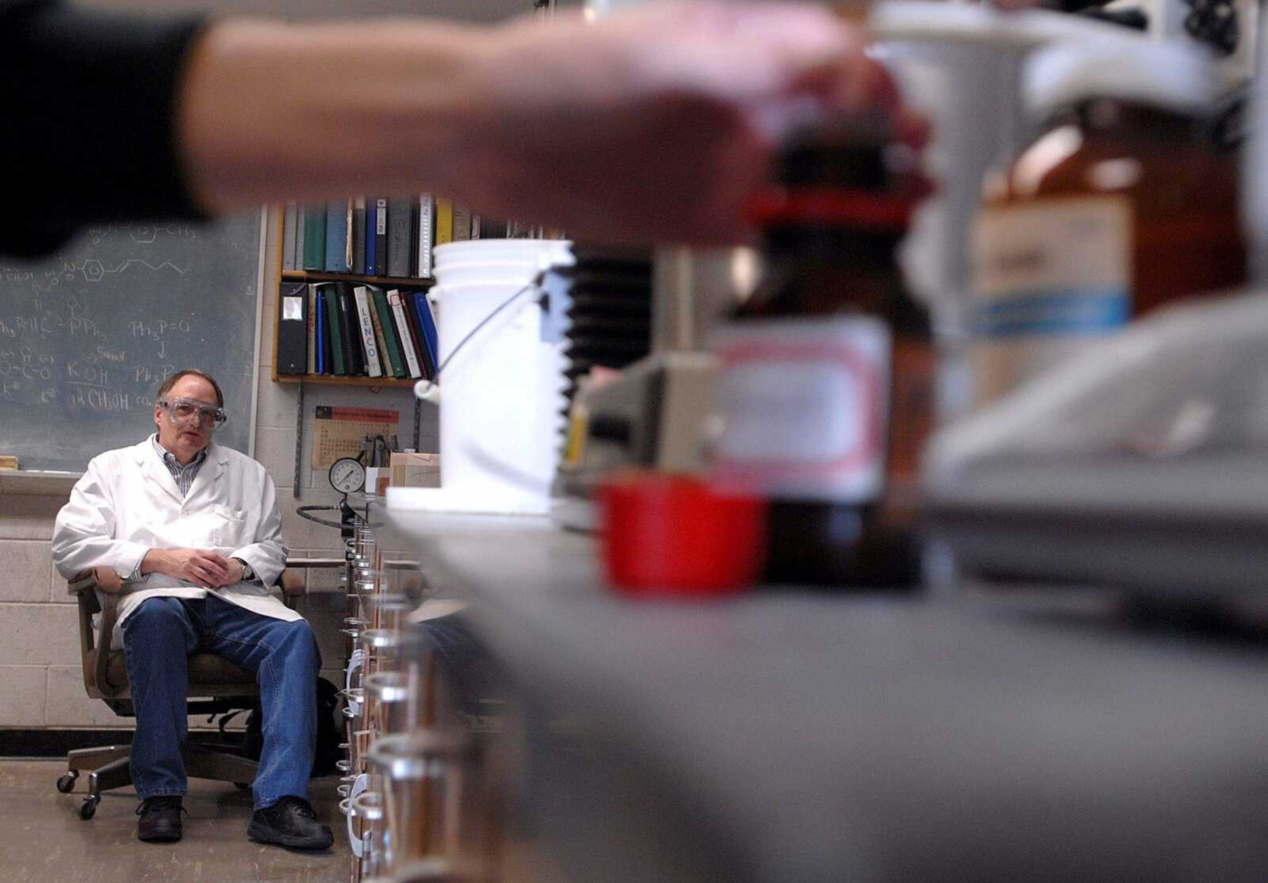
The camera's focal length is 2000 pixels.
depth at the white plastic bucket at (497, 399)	3.16m
